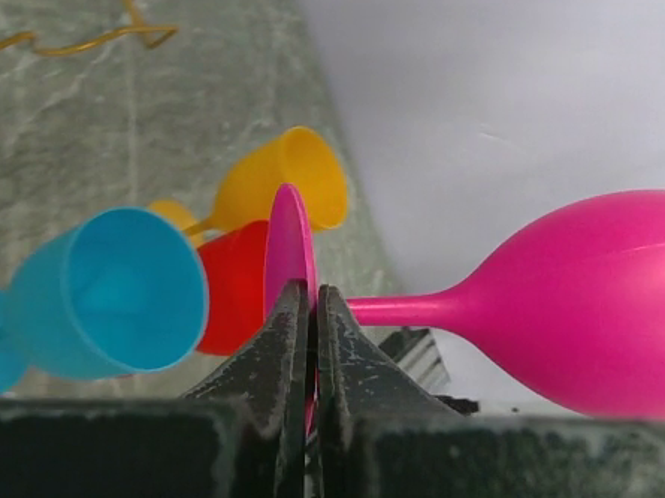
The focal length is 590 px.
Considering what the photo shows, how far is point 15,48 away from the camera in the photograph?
1.465 ft

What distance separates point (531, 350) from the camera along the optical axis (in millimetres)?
182

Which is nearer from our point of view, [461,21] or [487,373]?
[461,21]

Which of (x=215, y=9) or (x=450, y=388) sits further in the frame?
(x=450, y=388)

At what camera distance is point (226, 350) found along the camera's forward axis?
1.210 feet

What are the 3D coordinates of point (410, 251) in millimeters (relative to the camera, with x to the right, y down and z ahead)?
(121, 4, 918)

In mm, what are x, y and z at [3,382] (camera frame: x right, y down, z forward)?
(-212, 86, 373)

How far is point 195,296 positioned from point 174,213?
24.2cm

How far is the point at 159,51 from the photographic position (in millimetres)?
585

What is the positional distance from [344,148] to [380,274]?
0.197 metres

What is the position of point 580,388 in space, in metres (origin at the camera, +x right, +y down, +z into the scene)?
(0.076, 0.043, 0.182)

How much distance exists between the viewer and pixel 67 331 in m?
0.254

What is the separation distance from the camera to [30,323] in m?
0.269

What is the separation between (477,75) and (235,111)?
14.07 inches

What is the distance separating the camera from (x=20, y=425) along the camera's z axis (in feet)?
0.115

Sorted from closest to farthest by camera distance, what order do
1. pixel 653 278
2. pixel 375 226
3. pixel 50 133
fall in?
pixel 653 278, pixel 50 133, pixel 375 226

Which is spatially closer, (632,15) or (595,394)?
(595,394)

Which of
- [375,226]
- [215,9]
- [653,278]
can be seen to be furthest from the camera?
[375,226]

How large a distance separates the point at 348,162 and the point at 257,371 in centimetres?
80.7

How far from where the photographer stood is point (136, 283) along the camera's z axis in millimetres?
337

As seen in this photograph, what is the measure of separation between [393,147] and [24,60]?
55.8 cm

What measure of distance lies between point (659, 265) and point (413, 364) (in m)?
0.714

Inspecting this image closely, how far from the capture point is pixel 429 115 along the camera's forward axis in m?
0.857
